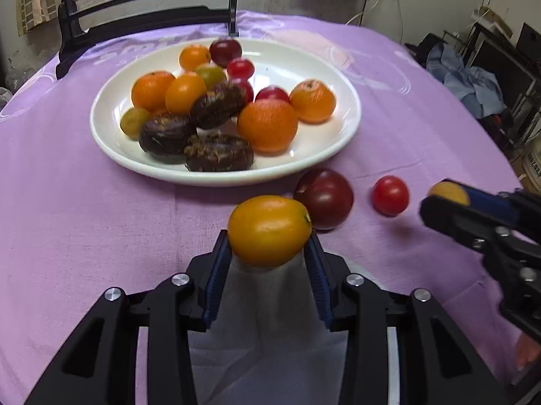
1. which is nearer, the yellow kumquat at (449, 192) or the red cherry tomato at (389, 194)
yellow kumquat
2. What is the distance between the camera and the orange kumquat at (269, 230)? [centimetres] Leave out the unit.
10.3
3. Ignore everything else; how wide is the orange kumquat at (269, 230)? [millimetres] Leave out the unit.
41
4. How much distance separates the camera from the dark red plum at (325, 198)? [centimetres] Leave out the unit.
13.0
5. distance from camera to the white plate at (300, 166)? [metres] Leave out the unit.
0.132
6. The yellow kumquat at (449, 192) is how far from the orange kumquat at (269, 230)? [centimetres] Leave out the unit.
10.1
